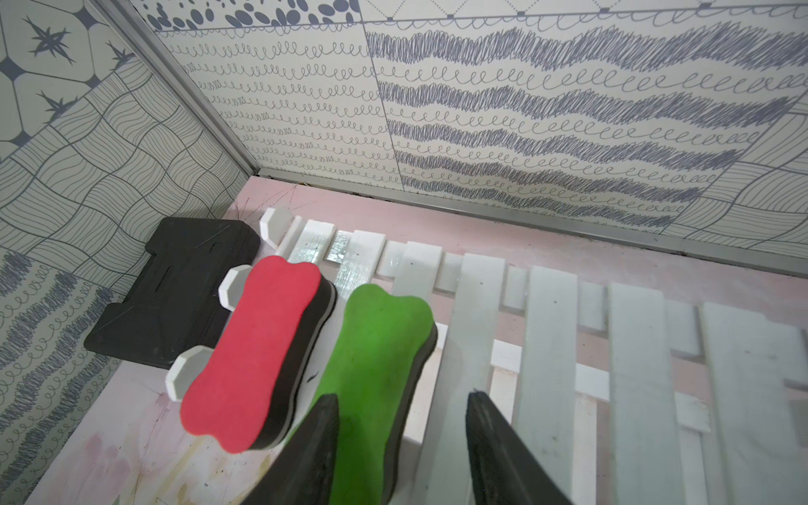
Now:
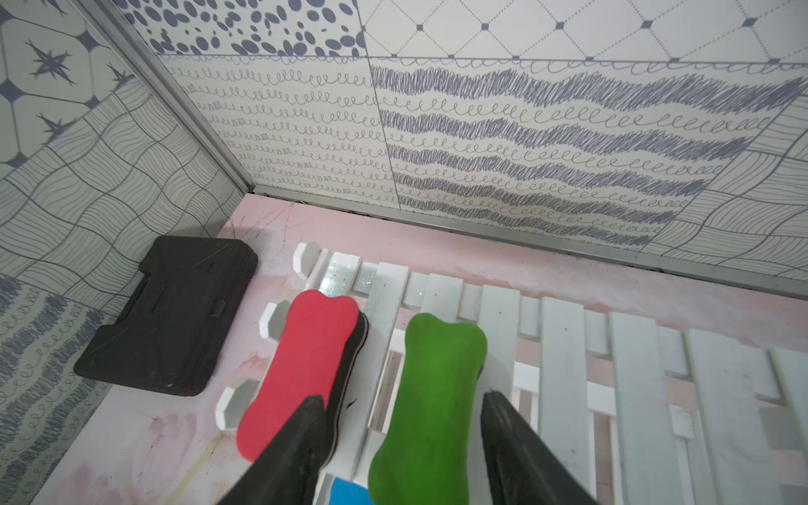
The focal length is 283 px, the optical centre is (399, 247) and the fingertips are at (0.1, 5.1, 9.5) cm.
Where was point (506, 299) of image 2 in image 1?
[489, 267]
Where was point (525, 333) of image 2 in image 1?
[509, 305]
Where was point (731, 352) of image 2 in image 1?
[755, 329]
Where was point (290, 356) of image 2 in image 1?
[244, 325]
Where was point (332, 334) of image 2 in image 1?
[290, 302]
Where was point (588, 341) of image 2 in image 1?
[581, 316]
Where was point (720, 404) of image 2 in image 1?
[738, 391]
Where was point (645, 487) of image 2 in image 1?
[637, 483]
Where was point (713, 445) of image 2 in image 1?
[725, 438]
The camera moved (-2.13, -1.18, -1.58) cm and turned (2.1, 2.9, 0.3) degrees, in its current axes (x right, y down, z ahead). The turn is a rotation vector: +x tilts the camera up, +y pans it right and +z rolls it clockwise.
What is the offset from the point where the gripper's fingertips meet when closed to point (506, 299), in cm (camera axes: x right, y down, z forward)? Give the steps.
Same point in image 1: (489, 267)
Lens distortion: small
With the camera's turn undone = (489, 267) rotated by (-2.1, -2.9, -0.3) degrees = (474, 277)
Shift in x = 474 - 506 = -32 px
Pixels from centre = 474 - 399 = 75 px
Depth = (focal length · move right - pixels from centre · move ahead) / shift = (283 · (-2.13) - 75 · (-1.58)) / (-32) = (-602.79 - (-118.5)) / (-32) = -484.29 / (-32) = 15.1 cm
Right of the camera ≈ 5.8 cm
Down from the camera ≈ 2.6 cm
Offset = (right, down, depth) - fingertips = (5.8, 2.6, 15.1) - (0.1, 5.1, 9.5) = (5.7, -2.5, 5.6) cm
Between the fingers? no
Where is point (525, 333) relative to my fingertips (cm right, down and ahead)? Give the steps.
Same point in image 1: (509, 305)
Lens distortion: small
With the camera's turn undone = (509, 305) rotated by (-2.1, -2.9, -0.3) degrees = (494, 314)
Shift in x = 494 - 525 = -31 px
Pixels from centre = 494 - 399 = 95 px
Depth = (focal length · move right - pixels from centre · move ahead) / shift = (283 · (-2.13) - 95 · (-1.58)) / (-31) = (-602.79 - (-150.1)) / (-31) = -452.69 / (-31) = 14.6 cm
Right of the camera ≈ 6.5 cm
Down from the camera ≈ 4.1 cm
Offset = (right, down, depth) - fingertips = (6.5, 4.1, 14.6) - (0.1, 5.1, 9.5) = (6.4, -1.0, 5.1) cm
Between the fingers? no
